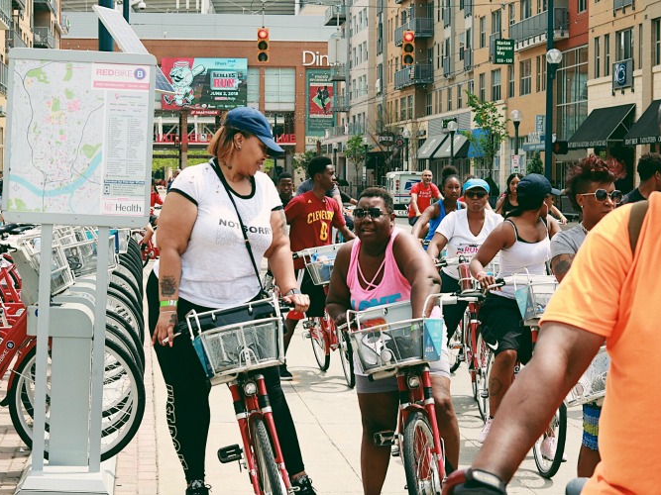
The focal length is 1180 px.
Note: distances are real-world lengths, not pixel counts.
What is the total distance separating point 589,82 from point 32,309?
1695 inches

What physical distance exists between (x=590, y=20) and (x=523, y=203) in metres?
41.2

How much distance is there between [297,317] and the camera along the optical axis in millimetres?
7800

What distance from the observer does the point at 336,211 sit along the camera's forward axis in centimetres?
1183

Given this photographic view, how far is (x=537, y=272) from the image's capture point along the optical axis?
7976mm

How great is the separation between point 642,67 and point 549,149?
30.1ft

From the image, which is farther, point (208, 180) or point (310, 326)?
point (310, 326)

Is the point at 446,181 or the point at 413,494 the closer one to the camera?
the point at 413,494

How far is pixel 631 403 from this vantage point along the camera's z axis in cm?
202

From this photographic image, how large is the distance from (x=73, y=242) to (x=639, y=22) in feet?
116

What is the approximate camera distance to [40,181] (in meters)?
5.75

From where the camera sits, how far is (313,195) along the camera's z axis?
11.7m

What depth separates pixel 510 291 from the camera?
25.1 feet

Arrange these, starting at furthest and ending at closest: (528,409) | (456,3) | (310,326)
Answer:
(456,3)
(310,326)
(528,409)

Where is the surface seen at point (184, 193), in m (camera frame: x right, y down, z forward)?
(-0.67, -0.25, 5.39)

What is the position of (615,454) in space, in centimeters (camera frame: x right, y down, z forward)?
(50, 37, 207)

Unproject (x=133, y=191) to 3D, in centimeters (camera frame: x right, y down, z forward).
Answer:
(-97, -28, 581)

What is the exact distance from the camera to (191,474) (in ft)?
18.2

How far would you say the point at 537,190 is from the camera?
7.67 m

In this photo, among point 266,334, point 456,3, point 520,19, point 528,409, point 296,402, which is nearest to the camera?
point 528,409

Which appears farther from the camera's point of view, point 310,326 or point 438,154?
point 438,154

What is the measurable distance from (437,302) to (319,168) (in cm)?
603

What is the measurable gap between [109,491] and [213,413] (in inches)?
121
